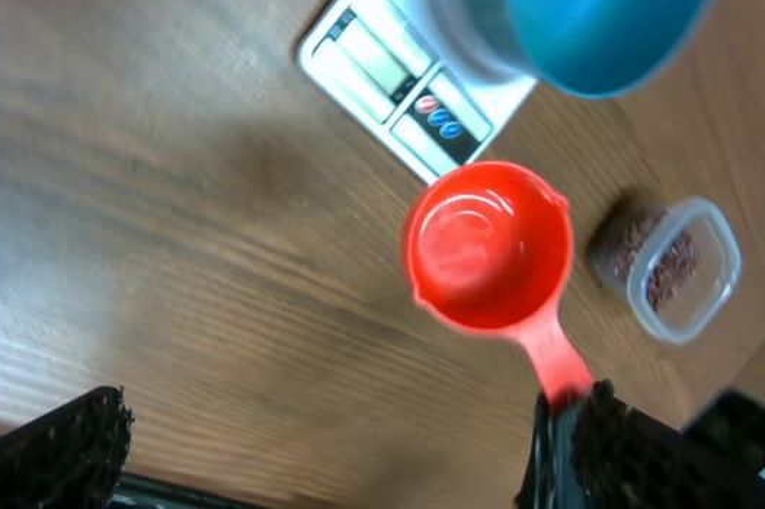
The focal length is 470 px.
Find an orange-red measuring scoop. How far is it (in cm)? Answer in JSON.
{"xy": [489, 239], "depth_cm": 19.1}
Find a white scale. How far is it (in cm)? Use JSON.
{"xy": [397, 58], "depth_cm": 30.0}
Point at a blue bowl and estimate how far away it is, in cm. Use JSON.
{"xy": [592, 37], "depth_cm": 31.8}
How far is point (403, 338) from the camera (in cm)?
41.7
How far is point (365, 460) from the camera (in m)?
0.451
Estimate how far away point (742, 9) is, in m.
0.461
